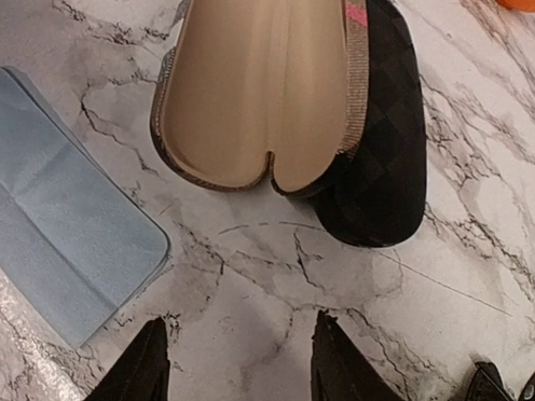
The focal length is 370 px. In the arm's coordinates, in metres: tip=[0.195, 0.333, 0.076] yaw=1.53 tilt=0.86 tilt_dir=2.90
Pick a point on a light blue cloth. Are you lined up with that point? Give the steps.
Light blue cloth: pixel (66, 235)
Where the gripper would land, going straight down: (205, 320)
Offset right in the picture ≈ -0.063 m
Offset up in the picture ≈ 0.034 m
Picture right, in the arm's axes = (cos(yaw), sin(yaw)) = (cos(1.53), sin(1.53)) = (0.041, 0.999)
Picture up, in the arm's axes = (-sin(yaw), cos(yaw)) = (-0.999, 0.041)
Move = offset right * picture right + offset up * picture up = -0.063 * (0.041, 0.999) + 0.034 * (-0.999, 0.041) = (-0.037, -0.062) m
New position = tip + move = (0.195, 0.333) + (-0.037, -0.062) = (0.158, 0.271) m
Length of the move = sqrt((-0.037)^2 + (-0.062)^2) = 0.072 m
Lined up (within 0.02 m)? 0.072 >= 0.02, so no
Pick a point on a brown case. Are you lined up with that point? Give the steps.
Brown case: pixel (260, 95)
Where the gripper would land, going straight down: (205, 320)
Offset right in the picture ≈ 0.025 m
Offset up in the picture ≈ 0.108 m
Picture right, in the arm's axes = (cos(yaw), sin(yaw)) = (cos(1.53), sin(1.53)) = (0.041, 0.999)
Picture up, in the arm's axes = (-sin(yaw), cos(yaw)) = (-0.999, 0.041)
Move = offset right * picture right + offset up * picture up = 0.025 * (0.041, 0.999) + 0.108 * (-0.999, 0.041) = (-0.107, 0.029) m
New position = tip + move = (0.195, 0.333) + (-0.107, 0.029) = (0.088, 0.362) m
Length of the move = sqrt((-0.107)^2 + 0.029^2) = 0.111 m
Lined up (within 0.02 m)? 0.111 >= 0.02, so no
